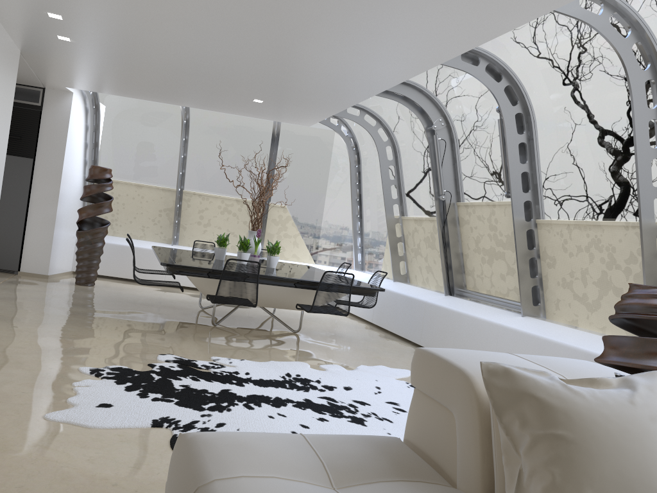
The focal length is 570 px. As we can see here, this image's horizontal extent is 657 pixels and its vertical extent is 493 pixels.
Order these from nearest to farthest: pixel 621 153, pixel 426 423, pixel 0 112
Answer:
pixel 426 423
pixel 621 153
pixel 0 112

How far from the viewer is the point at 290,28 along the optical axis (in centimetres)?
469

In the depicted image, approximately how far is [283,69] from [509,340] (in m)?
3.58

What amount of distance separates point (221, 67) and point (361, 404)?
3872 mm

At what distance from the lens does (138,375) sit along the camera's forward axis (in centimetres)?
426

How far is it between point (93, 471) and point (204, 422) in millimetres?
890

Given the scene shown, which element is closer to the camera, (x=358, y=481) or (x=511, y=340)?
(x=358, y=481)

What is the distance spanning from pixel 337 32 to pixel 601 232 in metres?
2.88

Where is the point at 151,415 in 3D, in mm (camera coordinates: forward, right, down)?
(3464, -1076, 1029)

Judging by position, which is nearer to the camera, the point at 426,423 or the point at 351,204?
the point at 426,423

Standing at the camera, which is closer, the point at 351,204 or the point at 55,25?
the point at 55,25

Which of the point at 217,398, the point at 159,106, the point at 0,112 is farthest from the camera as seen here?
the point at 159,106

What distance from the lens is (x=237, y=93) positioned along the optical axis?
7.25 m

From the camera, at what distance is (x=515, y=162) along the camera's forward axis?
5.75 m

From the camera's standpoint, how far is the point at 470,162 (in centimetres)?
689

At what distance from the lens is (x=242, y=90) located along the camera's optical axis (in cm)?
708

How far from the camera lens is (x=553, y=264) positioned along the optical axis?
224 inches

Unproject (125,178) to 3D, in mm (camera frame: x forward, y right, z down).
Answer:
(10069, -3594, -1198)

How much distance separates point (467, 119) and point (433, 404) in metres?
5.17

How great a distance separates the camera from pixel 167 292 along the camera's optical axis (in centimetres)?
925

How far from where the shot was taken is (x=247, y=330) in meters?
6.83

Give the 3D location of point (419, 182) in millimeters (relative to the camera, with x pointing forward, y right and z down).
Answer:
(8165, 1312, -916)

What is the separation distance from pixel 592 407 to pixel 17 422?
2899mm
